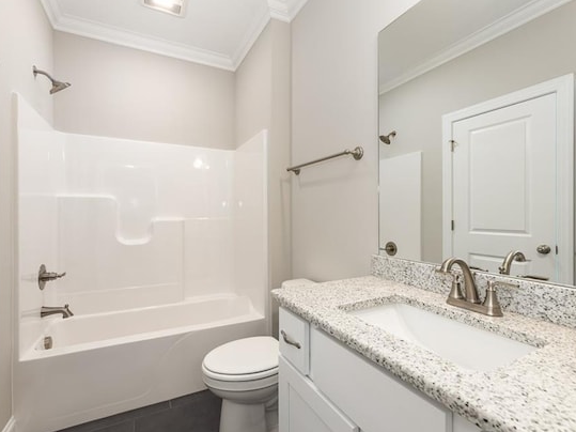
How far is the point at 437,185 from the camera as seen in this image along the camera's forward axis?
3.62ft

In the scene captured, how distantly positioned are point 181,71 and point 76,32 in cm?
81

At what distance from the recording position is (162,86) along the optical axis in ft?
7.84

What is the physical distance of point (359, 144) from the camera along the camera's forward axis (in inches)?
56.4

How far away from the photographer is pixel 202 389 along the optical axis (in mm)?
1748

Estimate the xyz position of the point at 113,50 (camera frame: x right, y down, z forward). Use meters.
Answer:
(-1.47, -1.39, 2.20)

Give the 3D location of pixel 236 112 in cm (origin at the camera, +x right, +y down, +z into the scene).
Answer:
(-51, -101, 267)

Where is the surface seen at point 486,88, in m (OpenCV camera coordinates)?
(0.65, -0.42, 0.95)

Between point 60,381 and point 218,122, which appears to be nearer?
point 60,381

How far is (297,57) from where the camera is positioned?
6.38ft

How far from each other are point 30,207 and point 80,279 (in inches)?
30.9

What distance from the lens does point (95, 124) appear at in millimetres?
2146

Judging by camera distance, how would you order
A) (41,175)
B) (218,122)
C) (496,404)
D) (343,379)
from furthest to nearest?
(218,122), (41,175), (343,379), (496,404)

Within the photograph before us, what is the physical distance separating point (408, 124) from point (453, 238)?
508 mm

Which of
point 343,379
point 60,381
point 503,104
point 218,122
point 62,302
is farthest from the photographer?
point 218,122

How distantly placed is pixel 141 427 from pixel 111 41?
280cm

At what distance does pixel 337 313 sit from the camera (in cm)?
82

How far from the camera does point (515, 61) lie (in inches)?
34.5

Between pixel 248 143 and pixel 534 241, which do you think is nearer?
pixel 534 241

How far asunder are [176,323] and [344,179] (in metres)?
1.84

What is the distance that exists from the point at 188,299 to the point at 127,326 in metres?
0.51

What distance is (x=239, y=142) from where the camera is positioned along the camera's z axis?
258cm

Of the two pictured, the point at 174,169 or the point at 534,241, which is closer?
the point at 534,241
